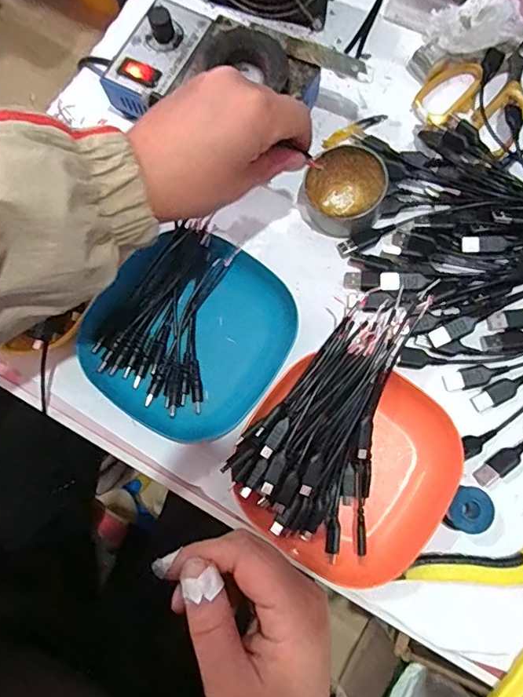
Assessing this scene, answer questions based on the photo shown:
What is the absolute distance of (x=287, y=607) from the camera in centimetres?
23.1

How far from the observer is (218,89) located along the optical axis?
25.7cm

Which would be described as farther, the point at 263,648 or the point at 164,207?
the point at 164,207

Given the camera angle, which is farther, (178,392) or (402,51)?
(402,51)

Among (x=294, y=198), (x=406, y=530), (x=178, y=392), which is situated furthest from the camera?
(x=294, y=198)

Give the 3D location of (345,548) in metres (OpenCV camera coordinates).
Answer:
(0.058, 0.137, 0.335)

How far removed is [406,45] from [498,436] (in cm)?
34.8

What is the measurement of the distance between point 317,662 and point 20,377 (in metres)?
0.285

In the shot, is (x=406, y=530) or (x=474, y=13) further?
(x=474, y=13)

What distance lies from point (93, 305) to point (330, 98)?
269 millimetres

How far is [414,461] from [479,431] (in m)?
0.057

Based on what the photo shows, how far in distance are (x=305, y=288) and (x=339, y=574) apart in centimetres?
20.8

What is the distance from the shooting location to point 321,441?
1.084 feet

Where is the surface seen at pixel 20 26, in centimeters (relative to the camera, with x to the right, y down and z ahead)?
(-53.6, -71.7, 111.4)

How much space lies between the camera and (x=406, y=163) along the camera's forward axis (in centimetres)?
39.5

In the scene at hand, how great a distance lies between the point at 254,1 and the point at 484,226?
282mm

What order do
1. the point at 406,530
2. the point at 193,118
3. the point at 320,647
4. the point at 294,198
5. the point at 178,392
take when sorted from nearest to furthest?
1. the point at 320,647
2. the point at 193,118
3. the point at 406,530
4. the point at 178,392
5. the point at 294,198

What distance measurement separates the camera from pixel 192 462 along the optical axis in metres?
0.357

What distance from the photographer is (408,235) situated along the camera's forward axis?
0.383 metres

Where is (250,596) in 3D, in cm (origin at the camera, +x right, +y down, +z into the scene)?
(-0.5, 11.9, 23.6)

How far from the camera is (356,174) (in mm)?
392

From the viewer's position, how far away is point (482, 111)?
40.3 centimetres

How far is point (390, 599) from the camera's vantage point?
0.339m
